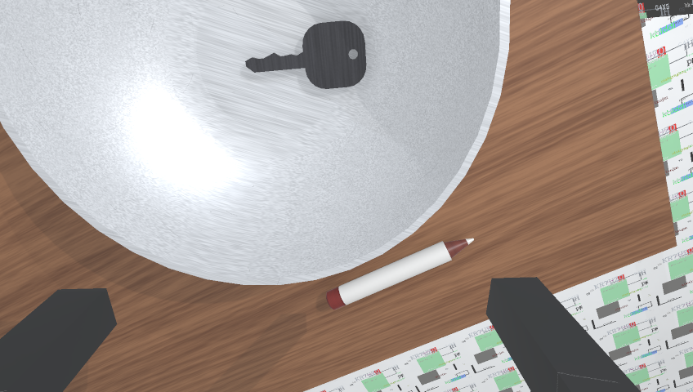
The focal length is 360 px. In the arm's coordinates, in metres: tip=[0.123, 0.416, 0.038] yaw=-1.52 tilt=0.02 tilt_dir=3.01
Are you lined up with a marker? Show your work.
Marker: pixel (394, 273)
Where the gripper would land: (316, 198)
Error right in the picture ≈ 0.040 m
Error up in the picture ≈ -0.049 m
Picture right, in the arm's axes = (cos(yaw), sin(yaw)) = (cos(-1.52), sin(-1.52)) = (0.051, -0.999)
Picture up, in the arm's axes = (-sin(yaw), cos(yaw)) = (0.999, 0.051)
Move = error right · picture right + error up · picture up = 0.040 · (0.051, -0.999) + (-0.049) · (0.999, 0.051) = (-0.047, -0.042) m
Goal = tip + move = (0.123, 0.416) + (-0.047, -0.042) = (0.076, 0.374) m
Length of the move = √((-0.047)² + (-0.042)²) = 0.063 m
Lined up (within 0.02 m)? 0.063 ≥ 0.02, so no
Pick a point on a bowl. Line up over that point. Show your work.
Bowl: pixel (245, 140)
Where the gripper would land: (316, 198)
Error right in the picture ≈ -0.033 m
Error up in the picture ≈ 0.024 m
Picture right, in the arm's axes = (cos(yaw), sin(yaw)) = (cos(-1.52), sin(-1.52)) = (0.051, -0.999)
Picture up, in the arm's axes = (-sin(yaw), cos(yaw)) = (0.999, 0.051)
Move = error right · picture right + error up · picture up = -0.033 · (0.051, -0.999) + 0.024 · (0.999, 0.051) = (0.022, 0.034) m
Goal = tip + move = (0.123, 0.416) + (0.022, 0.034) = (0.145, 0.450) m
Length of the move = √(0.022² + 0.034²) = 0.040 m
Lined up already (within 0.02 m)? 0.040 ≥ 0.02, so no
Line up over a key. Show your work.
Key: pixel (322, 56)
Where the gripper would land: (316, 198)
Error right in the picture ≈ 0.005 m
Error up in the picture ≈ 0.060 m
Picture right, in the arm's axes = (cos(yaw), sin(yaw)) = (cos(-1.52), sin(-1.52)) = (0.051, -0.999)
Picture up, in the arm's axes = (-sin(yaw), cos(yaw)) = (0.999, 0.051)
Move = error right · picture right + error up · picture up = 0.005 · (0.051, -0.999) + 0.060 · (0.999, 0.051) = (0.060, -0.002) m
Goal = tip + move = (0.123, 0.416) + (0.060, -0.002) = (0.183, 0.414) m
Length of the move = √(0.060² + (-0.002)²) = 0.060 m
Lined up already (within 0.02 m)? 0.060 ≥ 0.02, so no
